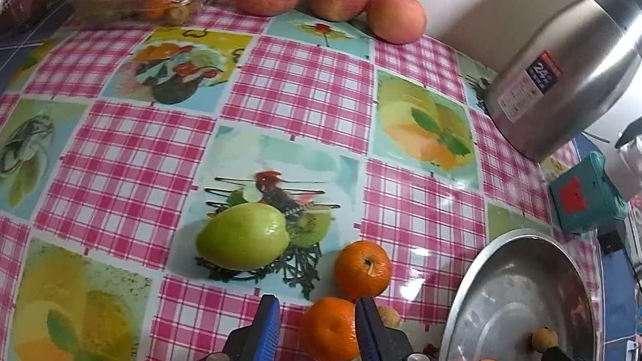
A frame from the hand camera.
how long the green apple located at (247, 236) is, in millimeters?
54mm
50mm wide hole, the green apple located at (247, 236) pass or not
Yes
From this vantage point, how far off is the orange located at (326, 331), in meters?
0.156m
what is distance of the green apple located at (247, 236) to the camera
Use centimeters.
16.3cm
